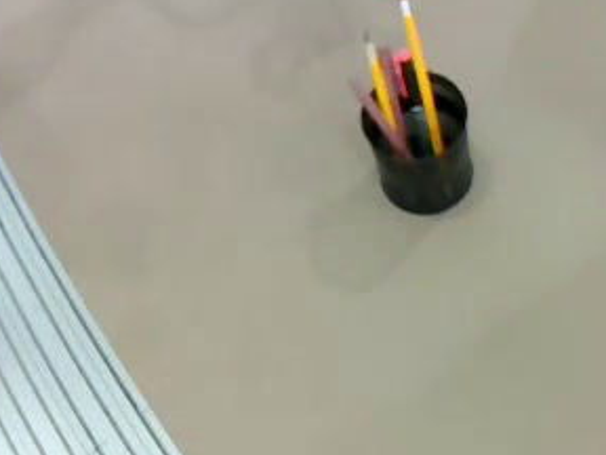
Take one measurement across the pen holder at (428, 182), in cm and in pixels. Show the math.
Actual span ≈ 12.1 cm
Edge pixels: (409, 72), (423, 214)
Span in the image = sqrt((423 - 409)^2 + (214 - 72)^2) = 143 px
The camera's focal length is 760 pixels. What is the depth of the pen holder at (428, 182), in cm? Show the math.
Distance from the camera = focal length * actual span / span in the image = 760 * 12.1 / 143 = 64.3 cm
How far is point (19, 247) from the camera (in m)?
0.861
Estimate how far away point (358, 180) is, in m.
0.672
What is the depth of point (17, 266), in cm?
85.2
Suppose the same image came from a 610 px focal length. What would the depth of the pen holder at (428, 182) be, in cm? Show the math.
Distance from the camera = focal length * actual span / span in the image = 610 * 12.1 / 143 = 51.6 cm
